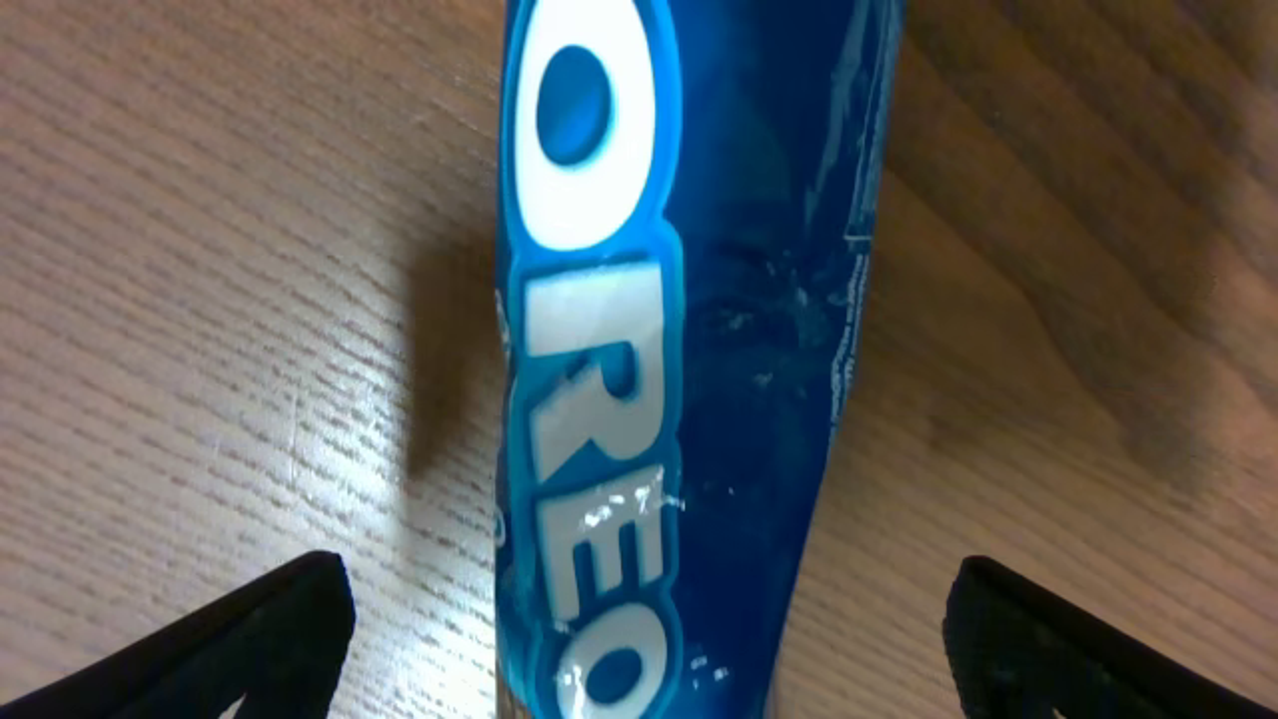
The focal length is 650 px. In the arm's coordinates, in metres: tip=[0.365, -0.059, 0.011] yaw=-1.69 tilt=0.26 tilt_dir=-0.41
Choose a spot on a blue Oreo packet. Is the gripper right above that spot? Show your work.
Blue Oreo packet: pixel (693, 108)
Spot straight below the gripper: (636, 589)
Error right in the picture: about 0.004 m
Error up in the picture: about 0.063 m
Picture right, in the arm's axes = (cos(yaw), sin(yaw)) = (cos(-1.69), sin(-1.69)) = (-0.119, -0.993)
Picture up, in the arm's axes = (-sin(yaw), cos(yaw)) = (0.993, -0.119)
Move = error right * picture right + error up * picture up = 0.004 * (-0.119, -0.993) + 0.063 * (0.993, -0.119) = (0.062, -0.011) m
New position = tip + move = (0.365, -0.059) + (0.062, -0.011) = (0.427, -0.070) m
Length of the move = sqrt(0.062^2 + (-0.011)^2) = 0.063 m
Lined up (within 0.02 m)? 0.063 >= 0.02, so no
